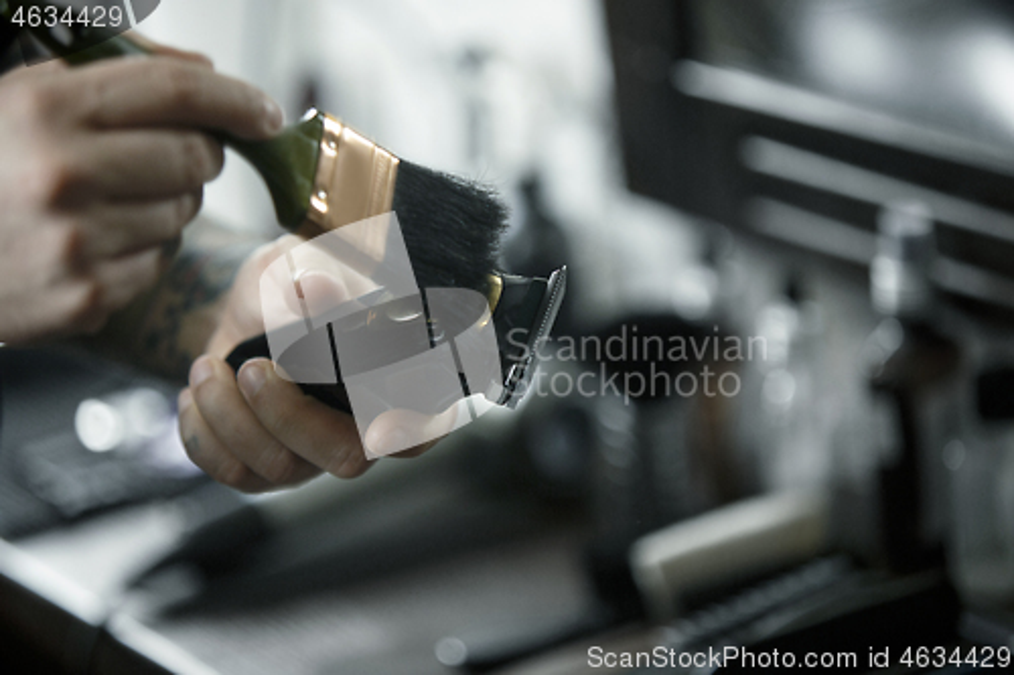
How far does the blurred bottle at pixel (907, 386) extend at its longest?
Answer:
I make the blurred bottle at pixel (907, 386) about 19.0cm.
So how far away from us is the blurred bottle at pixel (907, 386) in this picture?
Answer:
Roughly 57.3cm from the viewpoint.
